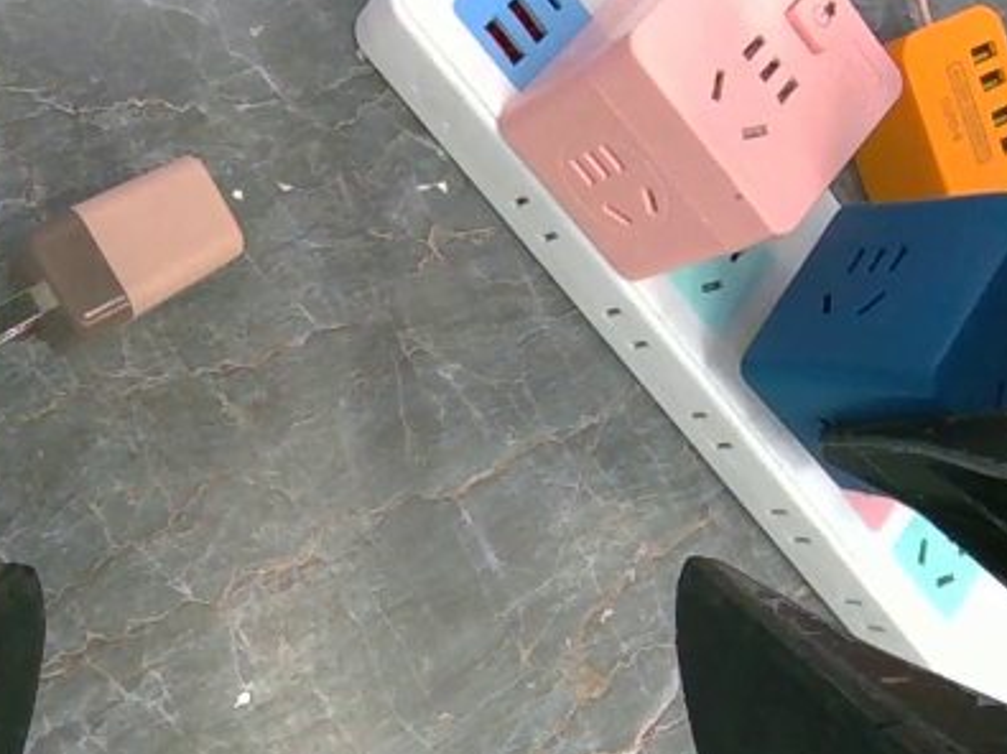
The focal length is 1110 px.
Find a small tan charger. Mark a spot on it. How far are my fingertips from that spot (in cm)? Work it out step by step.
Where the fingertips would meet: at (355, 587), depth: about 14.9 cm
Small tan charger: at (138, 243), depth: about 24.0 cm
Ahead = object depth - fingertip depth = 24.0 - 14.9 = 9.1 cm
Right of the fingertips: about -4.8 cm
Down from the fingertips: about -6.3 cm
Distance = sqrt(ahead^2 + right^2 + down^2) = sqrt(9.1^2 + (-4.8)^2 + (-6.3)^2) = 12.1 cm
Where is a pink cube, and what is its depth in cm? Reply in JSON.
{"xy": [699, 113], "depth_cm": 24.0}
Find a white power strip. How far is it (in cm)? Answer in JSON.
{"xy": [903, 587], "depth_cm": 33.9}
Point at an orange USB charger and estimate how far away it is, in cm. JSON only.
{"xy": [957, 141], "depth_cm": 35.3}
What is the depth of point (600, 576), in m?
0.332
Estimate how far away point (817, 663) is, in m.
0.104
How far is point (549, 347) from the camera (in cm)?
32.7
